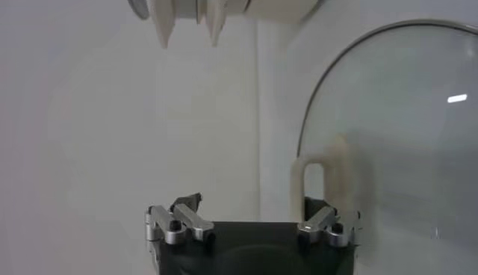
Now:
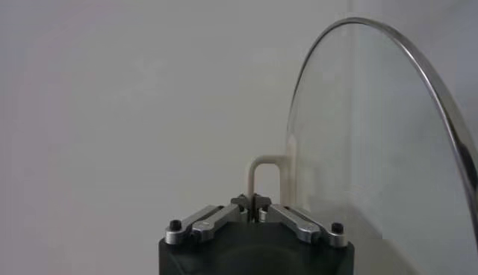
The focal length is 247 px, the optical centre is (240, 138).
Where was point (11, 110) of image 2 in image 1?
out of view
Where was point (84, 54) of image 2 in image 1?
out of view
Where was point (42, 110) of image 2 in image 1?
out of view
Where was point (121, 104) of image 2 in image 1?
out of view
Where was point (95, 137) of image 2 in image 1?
out of view
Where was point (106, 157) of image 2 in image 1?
out of view
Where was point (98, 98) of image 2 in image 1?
out of view
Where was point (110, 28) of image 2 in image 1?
out of view
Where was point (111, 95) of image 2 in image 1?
out of view
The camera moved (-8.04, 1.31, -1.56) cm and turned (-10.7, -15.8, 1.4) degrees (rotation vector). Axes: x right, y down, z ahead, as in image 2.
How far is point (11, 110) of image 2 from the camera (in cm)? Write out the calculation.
In image 1: out of view, so can't triangulate
Depth ≈ 52.7 cm
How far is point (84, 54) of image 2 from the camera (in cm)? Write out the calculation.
In image 1: out of view, so can't triangulate
Depth ≈ 51.6 cm
